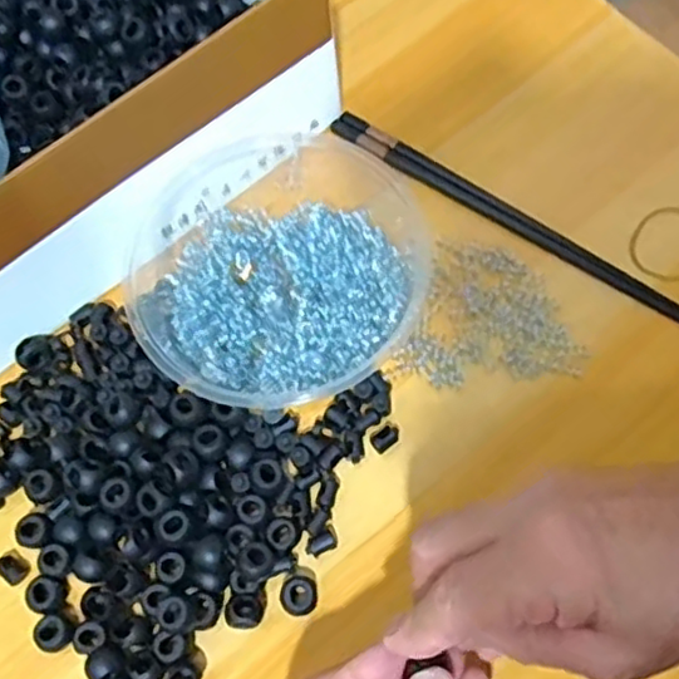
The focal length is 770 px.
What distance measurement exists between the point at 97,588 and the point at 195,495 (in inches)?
2.38

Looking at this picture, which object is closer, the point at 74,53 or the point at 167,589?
the point at 167,589

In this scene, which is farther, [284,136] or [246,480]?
[284,136]

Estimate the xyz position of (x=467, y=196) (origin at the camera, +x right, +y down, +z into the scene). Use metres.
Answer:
(0.073, -0.081, 0.441)

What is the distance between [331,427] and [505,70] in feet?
0.83

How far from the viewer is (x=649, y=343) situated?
39.8cm

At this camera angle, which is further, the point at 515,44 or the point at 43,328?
the point at 515,44

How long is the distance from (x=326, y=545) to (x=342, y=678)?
74mm

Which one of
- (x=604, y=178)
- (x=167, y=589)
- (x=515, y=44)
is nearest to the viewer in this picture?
(x=167, y=589)

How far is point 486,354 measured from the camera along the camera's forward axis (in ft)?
1.32

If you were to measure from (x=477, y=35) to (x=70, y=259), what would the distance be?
11.26 inches

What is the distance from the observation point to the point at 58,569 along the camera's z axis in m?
0.37

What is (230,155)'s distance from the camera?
43.7cm

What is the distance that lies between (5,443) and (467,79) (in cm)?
33.8

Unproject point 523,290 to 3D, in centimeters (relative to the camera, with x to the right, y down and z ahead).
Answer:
(9.9, -2.6, 41.3)

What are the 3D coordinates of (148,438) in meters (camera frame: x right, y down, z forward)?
(-0.094, 0.049, 0.386)

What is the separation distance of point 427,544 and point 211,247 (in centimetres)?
20.6

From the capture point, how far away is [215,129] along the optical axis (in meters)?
0.43

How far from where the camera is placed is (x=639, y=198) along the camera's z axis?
1.424ft

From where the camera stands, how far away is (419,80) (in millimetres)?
484

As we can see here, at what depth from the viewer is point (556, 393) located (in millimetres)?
390

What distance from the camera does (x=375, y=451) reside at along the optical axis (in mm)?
385

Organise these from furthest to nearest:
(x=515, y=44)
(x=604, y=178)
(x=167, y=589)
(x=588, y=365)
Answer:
(x=515, y=44) > (x=604, y=178) > (x=588, y=365) > (x=167, y=589)
